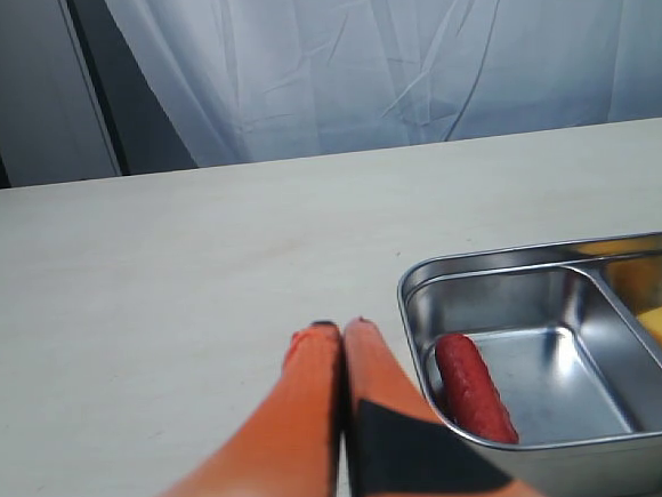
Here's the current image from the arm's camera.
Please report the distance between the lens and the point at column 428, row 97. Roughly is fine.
About 71 centimeters.
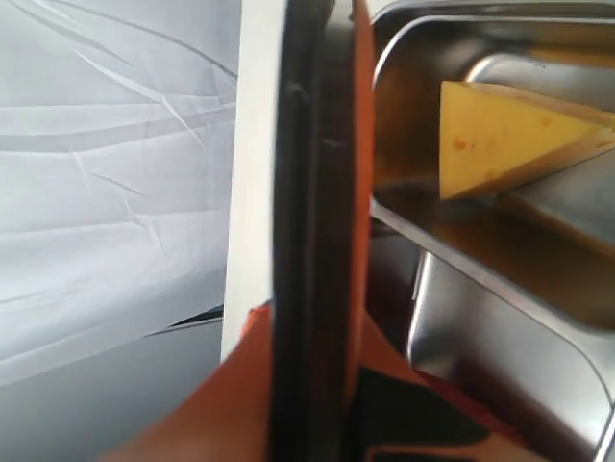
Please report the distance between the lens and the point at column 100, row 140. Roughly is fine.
About 54 centimeters.
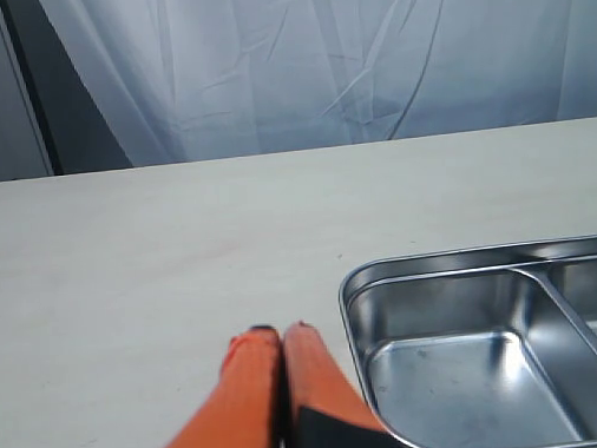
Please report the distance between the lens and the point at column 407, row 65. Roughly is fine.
About 71 centimeters.
